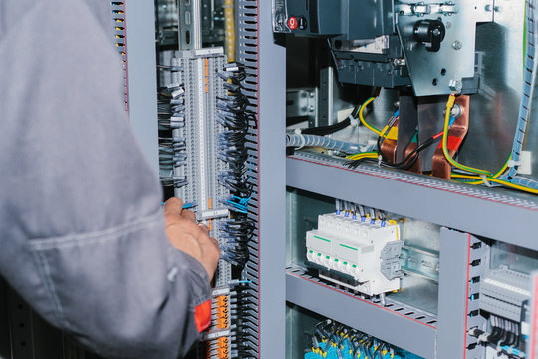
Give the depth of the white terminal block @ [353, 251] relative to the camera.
1.42 m.
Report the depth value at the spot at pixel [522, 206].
1.22 m.
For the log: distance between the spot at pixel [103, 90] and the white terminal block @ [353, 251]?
0.60 m.
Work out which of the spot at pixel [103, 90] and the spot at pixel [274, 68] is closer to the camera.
The spot at pixel [103, 90].
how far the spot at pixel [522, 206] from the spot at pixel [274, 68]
0.42 m.
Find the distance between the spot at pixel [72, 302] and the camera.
0.93 m.
